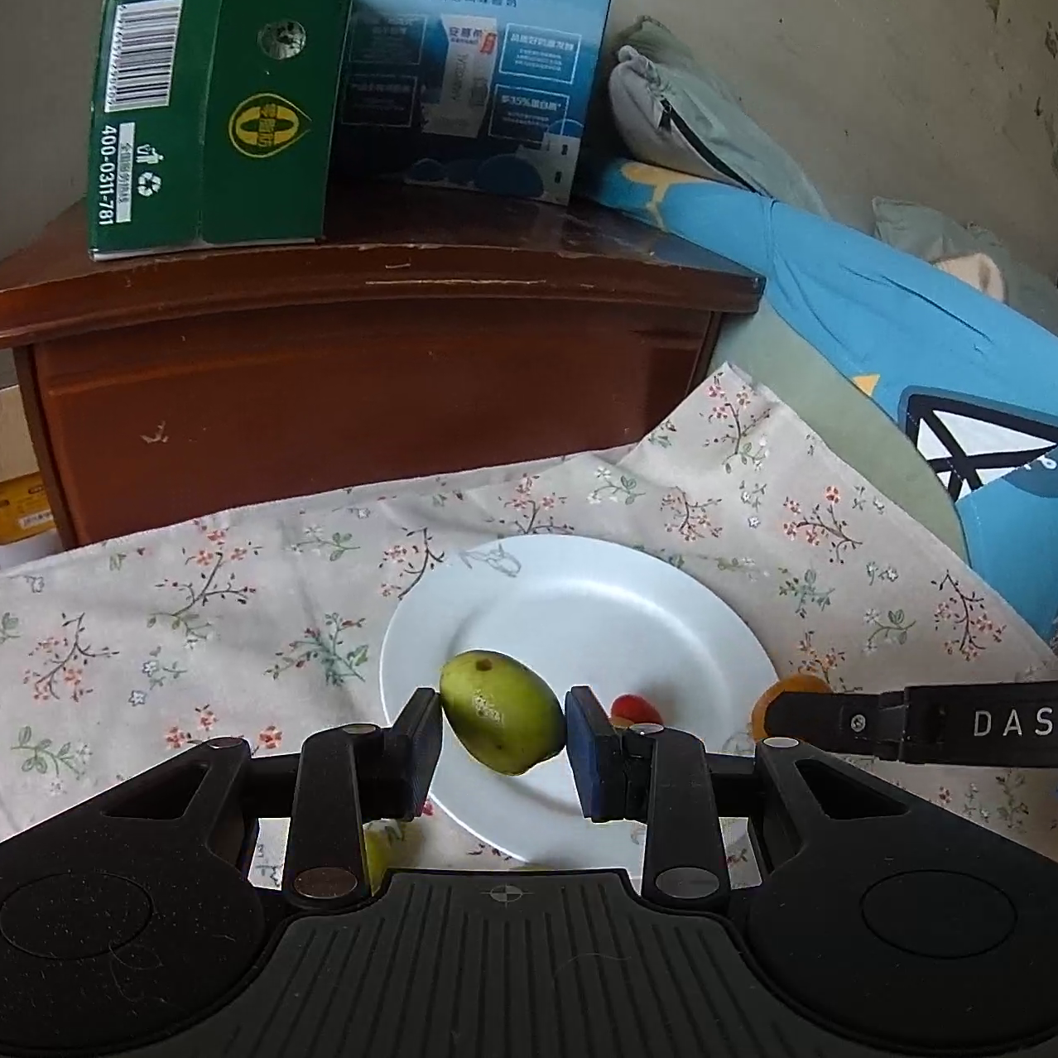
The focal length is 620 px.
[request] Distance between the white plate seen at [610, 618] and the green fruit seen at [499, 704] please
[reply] about 0.206 meters
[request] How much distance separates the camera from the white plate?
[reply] about 0.338 meters
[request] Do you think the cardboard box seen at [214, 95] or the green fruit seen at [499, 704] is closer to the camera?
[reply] the green fruit
